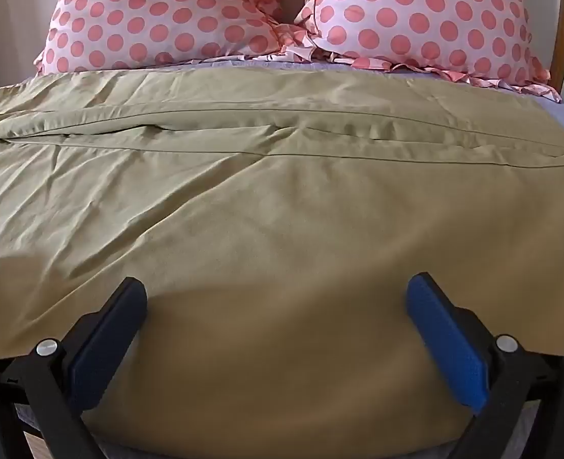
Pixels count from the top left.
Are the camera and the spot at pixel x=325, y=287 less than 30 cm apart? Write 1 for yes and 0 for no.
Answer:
1
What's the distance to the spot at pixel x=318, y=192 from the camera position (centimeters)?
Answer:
I'd estimate 16.5 cm.
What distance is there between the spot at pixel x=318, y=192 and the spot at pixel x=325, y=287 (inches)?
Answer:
That's roughly 2.4 in.
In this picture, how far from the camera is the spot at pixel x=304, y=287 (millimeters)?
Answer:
Depth: 122 mm.
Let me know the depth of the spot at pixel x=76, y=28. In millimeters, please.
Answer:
That's 338 mm.
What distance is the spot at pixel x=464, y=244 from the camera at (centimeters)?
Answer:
Estimated at 13.5 cm.
